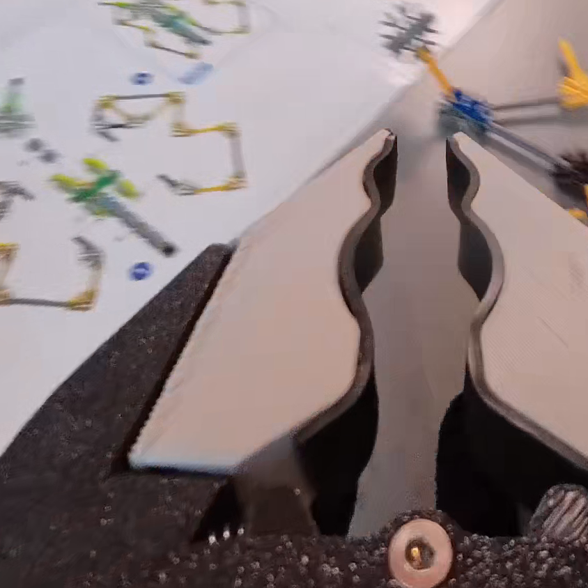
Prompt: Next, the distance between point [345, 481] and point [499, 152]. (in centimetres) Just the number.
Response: 13.0

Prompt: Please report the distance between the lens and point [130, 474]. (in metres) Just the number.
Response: 0.073

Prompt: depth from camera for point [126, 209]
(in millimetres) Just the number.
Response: 218

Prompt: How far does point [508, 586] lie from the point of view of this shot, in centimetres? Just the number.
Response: 5.2

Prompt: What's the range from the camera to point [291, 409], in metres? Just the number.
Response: 0.075

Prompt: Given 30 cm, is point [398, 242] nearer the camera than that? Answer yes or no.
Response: yes

